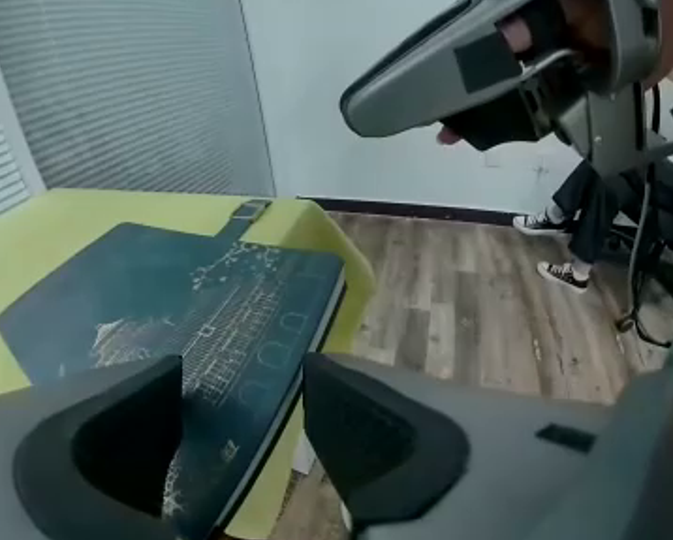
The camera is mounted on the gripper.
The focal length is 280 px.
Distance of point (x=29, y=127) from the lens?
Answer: Approximately 12.0 inches.
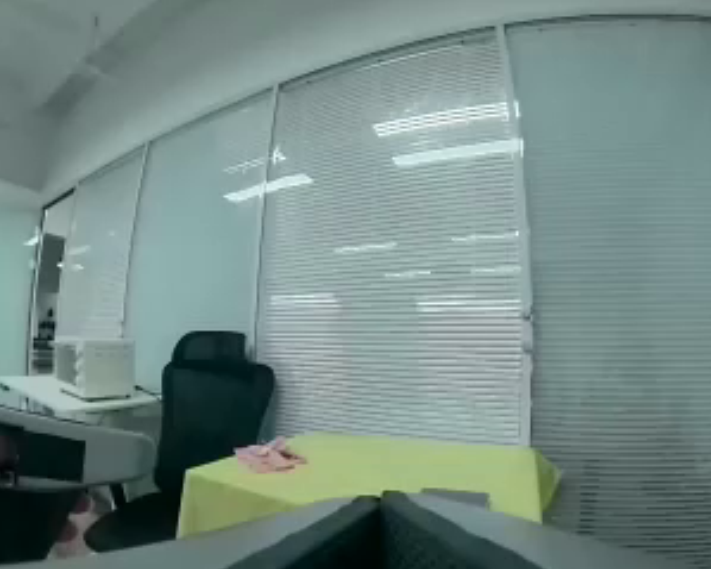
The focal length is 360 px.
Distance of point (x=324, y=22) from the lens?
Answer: Approximately 66.3 inches.
